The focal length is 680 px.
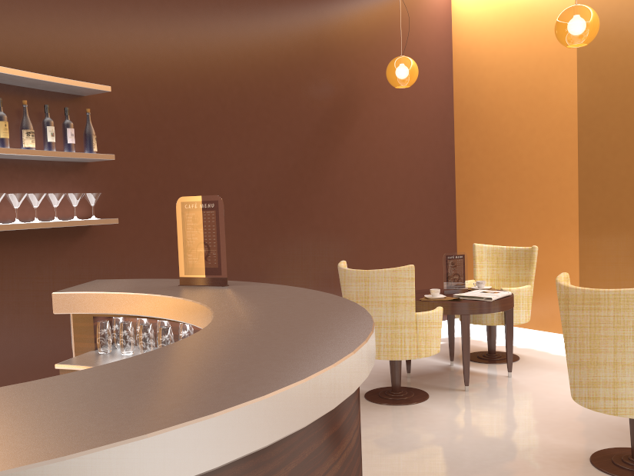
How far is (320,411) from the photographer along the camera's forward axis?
1456 mm

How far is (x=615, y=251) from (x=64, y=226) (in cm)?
469

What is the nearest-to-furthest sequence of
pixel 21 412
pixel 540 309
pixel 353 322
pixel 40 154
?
pixel 21 412 → pixel 353 322 → pixel 40 154 → pixel 540 309

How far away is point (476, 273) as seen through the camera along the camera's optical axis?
6.49 metres

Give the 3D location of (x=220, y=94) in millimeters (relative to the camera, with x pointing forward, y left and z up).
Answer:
(5643, 796, 1182)

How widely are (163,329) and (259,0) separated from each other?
398 centimetres

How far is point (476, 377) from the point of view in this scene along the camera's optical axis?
555 cm

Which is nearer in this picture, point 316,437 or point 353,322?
point 316,437

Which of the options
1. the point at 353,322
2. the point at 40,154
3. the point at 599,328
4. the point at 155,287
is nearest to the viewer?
the point at 353,322

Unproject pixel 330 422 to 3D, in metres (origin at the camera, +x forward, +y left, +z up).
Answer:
(1.63, -0.03, -0.44)

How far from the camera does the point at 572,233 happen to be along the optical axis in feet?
21.3

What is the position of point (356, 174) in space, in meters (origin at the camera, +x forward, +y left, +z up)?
(6.78, -0.39, 0.62)

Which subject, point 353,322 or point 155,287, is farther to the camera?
point 155,287

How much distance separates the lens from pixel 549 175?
21.9 feet

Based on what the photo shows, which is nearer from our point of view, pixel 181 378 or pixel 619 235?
pixel 181 378

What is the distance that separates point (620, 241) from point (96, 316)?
4.79m

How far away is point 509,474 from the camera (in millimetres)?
3595

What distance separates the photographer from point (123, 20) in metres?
4.88

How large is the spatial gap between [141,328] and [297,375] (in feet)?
5.33

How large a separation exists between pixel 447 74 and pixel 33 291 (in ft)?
16.7

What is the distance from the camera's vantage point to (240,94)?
5799mm

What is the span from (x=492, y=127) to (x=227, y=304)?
17.5 feet

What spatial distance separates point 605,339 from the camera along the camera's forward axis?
3385 millimetres
